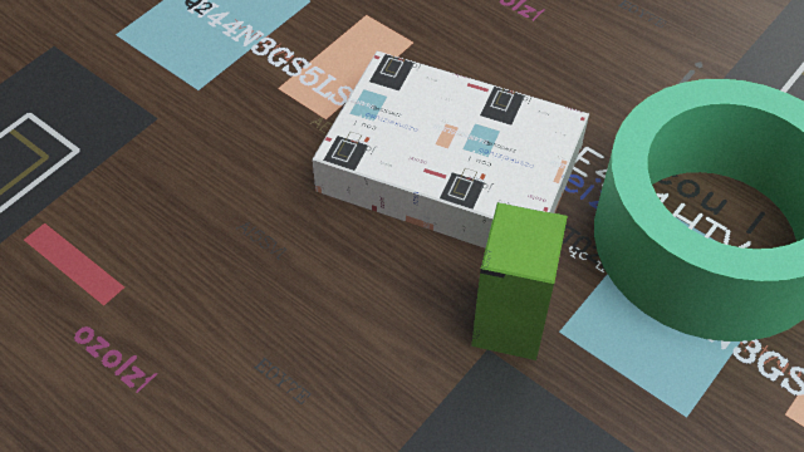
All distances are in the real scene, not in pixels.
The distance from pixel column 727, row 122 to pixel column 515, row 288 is 5.5 inches.
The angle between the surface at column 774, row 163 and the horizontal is 90°.
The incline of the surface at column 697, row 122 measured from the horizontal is 90°.
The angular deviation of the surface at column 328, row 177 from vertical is 0°.
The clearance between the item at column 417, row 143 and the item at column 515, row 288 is 0.6 inches.
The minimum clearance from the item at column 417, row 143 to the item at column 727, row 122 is 0.7 inches.
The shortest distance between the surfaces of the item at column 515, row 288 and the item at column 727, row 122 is 1.2 inches.
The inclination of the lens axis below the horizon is 55°.
